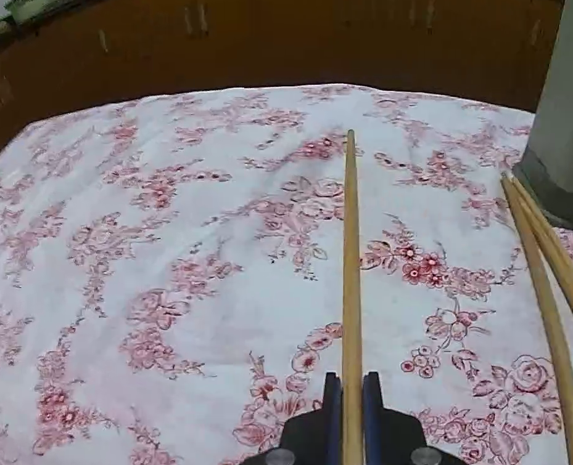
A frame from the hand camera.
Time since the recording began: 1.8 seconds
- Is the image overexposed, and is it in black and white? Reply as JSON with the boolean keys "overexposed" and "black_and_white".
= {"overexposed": false, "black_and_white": false}
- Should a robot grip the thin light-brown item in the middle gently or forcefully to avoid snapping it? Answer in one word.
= Gently
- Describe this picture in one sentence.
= A dark gripper is at a thin wooden stick above a white cloth with a red floral print, with more sticks and part of a grey object at the right.
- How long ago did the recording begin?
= 1.8 seconds ago
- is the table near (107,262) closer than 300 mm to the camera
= Yep
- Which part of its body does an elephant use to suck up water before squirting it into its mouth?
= Its trunk
